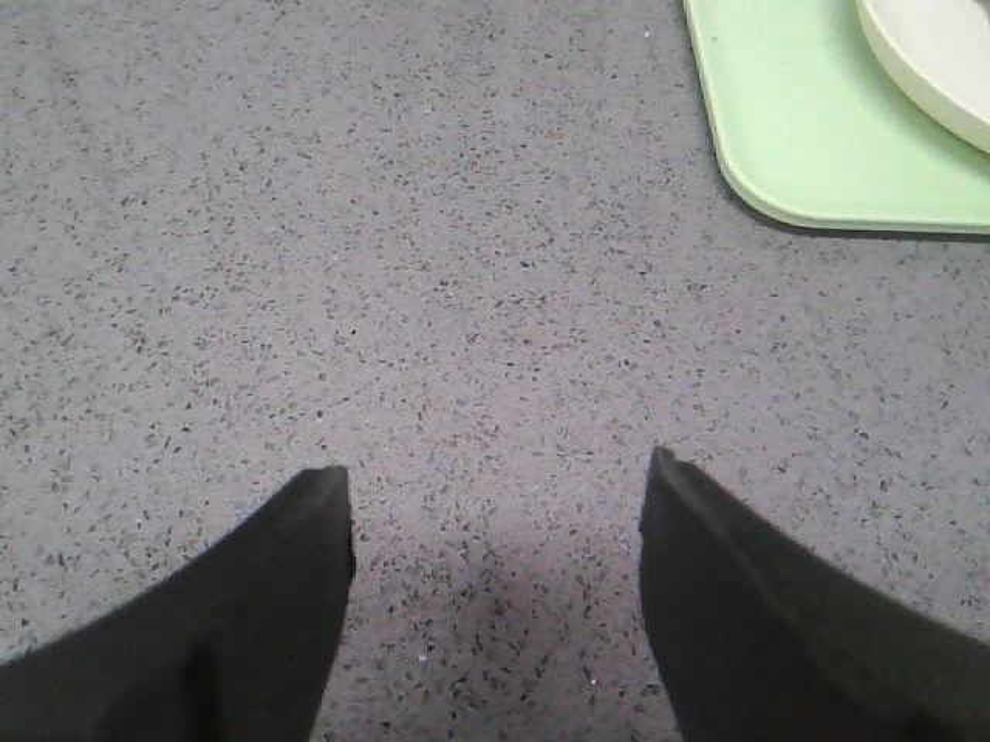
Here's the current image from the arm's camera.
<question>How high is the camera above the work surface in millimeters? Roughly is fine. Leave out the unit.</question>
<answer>225</answer>
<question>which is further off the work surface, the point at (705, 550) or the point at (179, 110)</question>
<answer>point at (705, 550)</answer>
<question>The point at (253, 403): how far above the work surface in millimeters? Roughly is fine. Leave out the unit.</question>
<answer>0</answer>
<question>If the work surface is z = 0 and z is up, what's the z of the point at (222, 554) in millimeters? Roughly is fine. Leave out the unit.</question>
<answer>135</answer>
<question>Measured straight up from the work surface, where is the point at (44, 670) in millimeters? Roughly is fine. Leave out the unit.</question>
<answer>151</answer>
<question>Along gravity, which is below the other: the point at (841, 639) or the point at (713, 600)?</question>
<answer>point at (713, 600)</answer>
